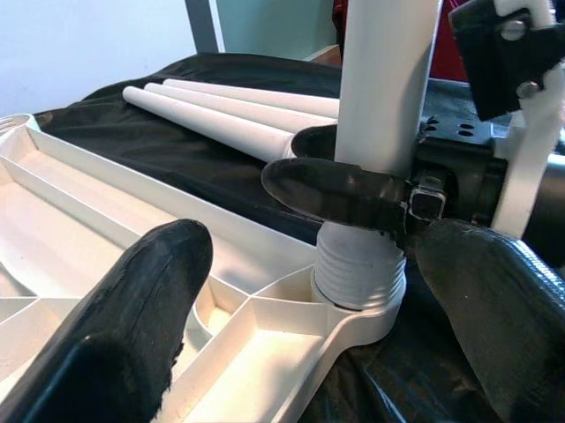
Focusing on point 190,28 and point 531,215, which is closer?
point 531,215

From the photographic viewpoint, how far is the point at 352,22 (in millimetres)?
132

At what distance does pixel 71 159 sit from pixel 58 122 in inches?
6.87

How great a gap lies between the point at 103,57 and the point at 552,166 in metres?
0.757

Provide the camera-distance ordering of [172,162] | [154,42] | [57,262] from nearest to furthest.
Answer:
[57,262] → [172,162] → [154,42]

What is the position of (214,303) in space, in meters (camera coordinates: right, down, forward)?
(-0.044, 0.054, 0.210)

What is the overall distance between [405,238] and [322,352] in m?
0.071

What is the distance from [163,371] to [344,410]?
0.409 feet

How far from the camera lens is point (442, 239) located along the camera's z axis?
8.9cm

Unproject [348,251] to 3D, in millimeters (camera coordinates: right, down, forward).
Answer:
(29, 20, 175)

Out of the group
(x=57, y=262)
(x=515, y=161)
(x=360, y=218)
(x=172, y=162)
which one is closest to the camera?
(x=515, y=161)

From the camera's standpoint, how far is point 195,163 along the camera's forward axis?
35.8 centimetres

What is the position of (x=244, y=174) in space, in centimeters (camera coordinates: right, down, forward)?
(-4.2, -3.6, 33.7)

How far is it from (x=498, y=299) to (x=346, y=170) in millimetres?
86

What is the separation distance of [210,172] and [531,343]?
1.020 feet

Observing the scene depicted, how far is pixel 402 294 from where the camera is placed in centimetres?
19.3

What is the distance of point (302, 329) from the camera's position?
190mm

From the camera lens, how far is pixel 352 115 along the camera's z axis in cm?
14.5

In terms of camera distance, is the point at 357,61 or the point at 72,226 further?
the point at 72,226

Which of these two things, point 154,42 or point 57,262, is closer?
point 57,262

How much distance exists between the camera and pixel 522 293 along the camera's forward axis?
63 mm

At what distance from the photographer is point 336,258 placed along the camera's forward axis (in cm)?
18.1

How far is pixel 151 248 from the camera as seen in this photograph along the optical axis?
7.4 centimetres
